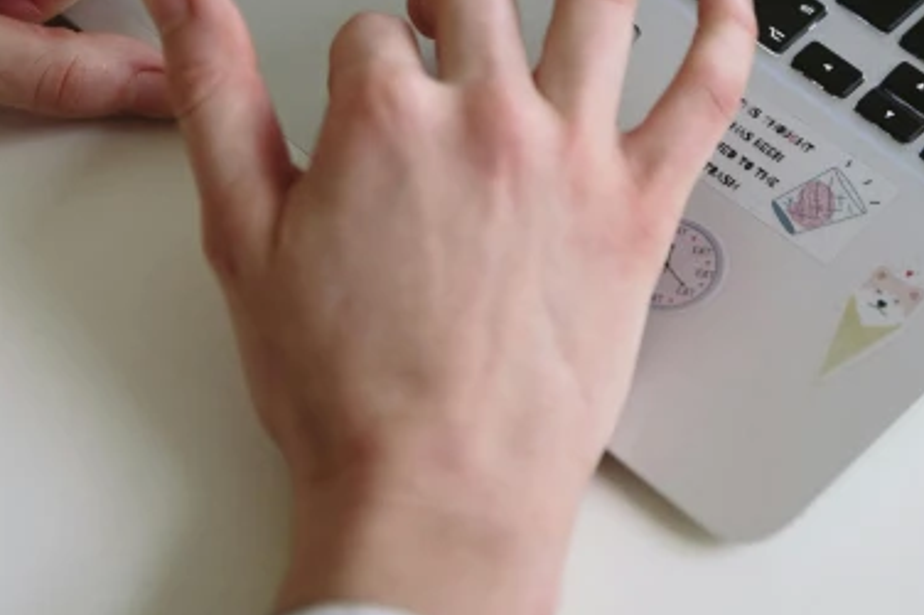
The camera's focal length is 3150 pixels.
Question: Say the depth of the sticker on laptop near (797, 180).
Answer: 68.3 cm

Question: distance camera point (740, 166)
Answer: 68.6 cm

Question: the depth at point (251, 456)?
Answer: 64.6 cm

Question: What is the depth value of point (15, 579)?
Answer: 62.9 cm

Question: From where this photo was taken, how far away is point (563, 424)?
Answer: 61.7 cm

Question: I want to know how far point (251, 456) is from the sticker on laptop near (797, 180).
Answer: 13.2 cm

